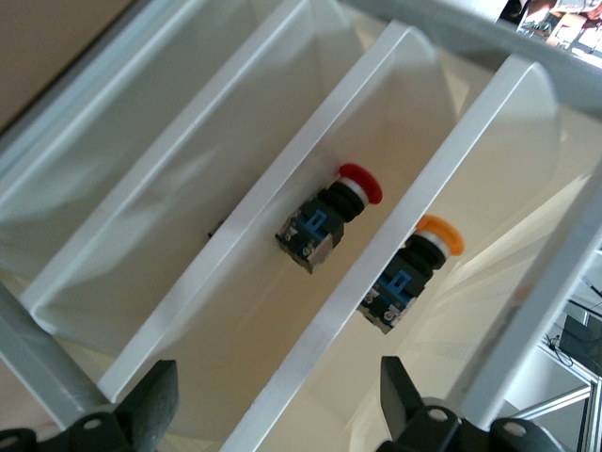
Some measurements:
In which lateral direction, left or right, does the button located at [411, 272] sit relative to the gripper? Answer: Right
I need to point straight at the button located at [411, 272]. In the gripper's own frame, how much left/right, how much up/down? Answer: Right by 0.086 meters and up by 0.024 meters
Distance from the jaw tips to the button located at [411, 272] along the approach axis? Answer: Approx. 0.097 meters
